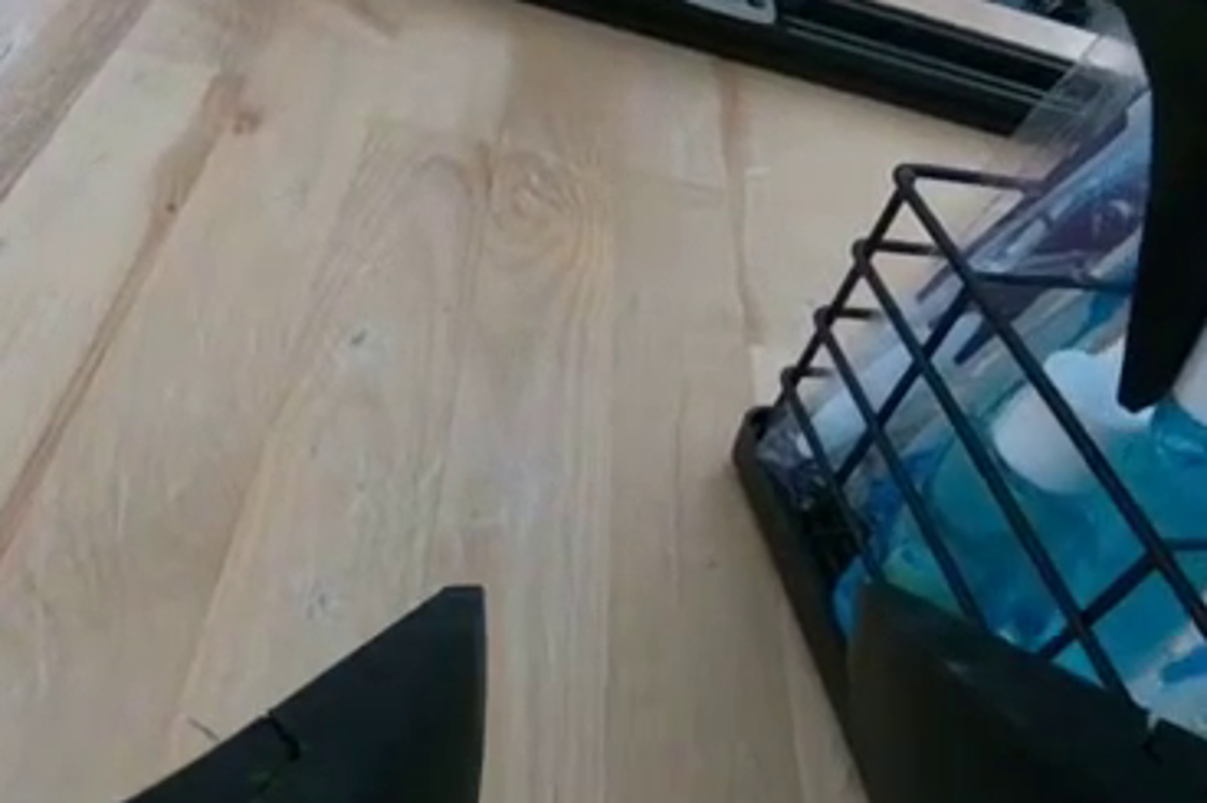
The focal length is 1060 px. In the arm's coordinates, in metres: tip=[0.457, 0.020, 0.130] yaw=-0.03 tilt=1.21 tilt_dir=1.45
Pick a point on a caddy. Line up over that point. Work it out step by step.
Caddy: at (1054, 509)
Where the gripper would land: below the image
Offset right in the image ≈ 0.096 m
Offset up in the image ≈ 0.076 m
Image right, in the arm's axes = (cos(yaw), sin(yaw)) = (cos(-0.03), sin(-0.03)) = (1.000, -0.030)
Image up, in the arm's axes = (-sin(yaw), cos(yaw)) = (0.030, 1.000)
Move = offset right × image right + offset up × image up = 0.096 × (1.000, -0.030) + 0.076 × (0.030, 1.000) = (0.098, 0.073) m
Goal = tip + move = (0.457, 0.020) + (0.098, 0.073) = (0.555, 0.093) m
Length of the move = √(0.098² + 0.073²) = 0.122 m
Already lined up (within 0.02 m)? 0.122 ≥ 0.02, so no
